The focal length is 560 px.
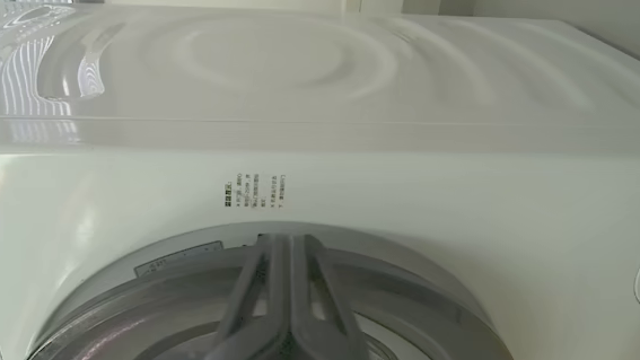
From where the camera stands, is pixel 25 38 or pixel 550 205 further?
pixel 25 38

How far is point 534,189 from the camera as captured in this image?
45.7 centimetres

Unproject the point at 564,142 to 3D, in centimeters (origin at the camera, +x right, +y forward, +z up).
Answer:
(20.0, 47.8, 3.0)

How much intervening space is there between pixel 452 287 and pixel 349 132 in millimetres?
157

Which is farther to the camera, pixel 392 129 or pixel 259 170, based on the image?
pixel 392 129

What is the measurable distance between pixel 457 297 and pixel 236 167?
0.210 metres

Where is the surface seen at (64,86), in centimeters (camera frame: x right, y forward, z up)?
(-23.3, 48.8, 8.6)

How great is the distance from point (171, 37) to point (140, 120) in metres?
0.245

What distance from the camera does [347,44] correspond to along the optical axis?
693 millimetres

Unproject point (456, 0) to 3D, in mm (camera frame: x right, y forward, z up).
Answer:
(270, 1163, 363)

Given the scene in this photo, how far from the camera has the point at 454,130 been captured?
483mm

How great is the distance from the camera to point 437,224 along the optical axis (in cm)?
46.0

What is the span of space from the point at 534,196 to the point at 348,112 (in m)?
0.170

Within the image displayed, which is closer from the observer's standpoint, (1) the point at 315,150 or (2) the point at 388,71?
(1) the point at 315,150

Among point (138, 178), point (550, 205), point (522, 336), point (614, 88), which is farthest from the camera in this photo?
point (614, 88)

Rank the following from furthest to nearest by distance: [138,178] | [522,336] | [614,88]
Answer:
[614,88]
[522,336]
[138,178]

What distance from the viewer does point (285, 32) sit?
0.715m

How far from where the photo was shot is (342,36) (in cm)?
71.6

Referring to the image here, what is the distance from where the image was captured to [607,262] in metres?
0.503

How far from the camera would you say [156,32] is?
67.0 cm

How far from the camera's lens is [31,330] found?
0.459 metres

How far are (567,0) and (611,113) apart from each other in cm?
38.5

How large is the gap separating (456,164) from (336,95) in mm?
149
